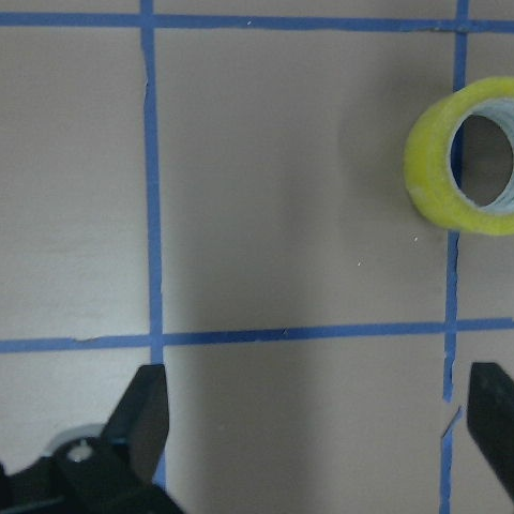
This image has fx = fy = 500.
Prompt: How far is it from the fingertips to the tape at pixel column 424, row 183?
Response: 24 centimeters

